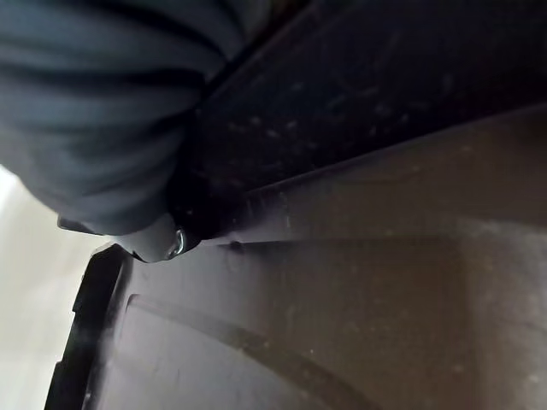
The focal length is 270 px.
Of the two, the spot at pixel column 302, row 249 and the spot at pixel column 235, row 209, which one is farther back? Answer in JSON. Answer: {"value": "spot at pixel column 235, row 209"}
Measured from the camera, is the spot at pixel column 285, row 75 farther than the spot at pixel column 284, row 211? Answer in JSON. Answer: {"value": false}
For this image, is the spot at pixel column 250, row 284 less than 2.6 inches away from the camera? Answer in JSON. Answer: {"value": false}
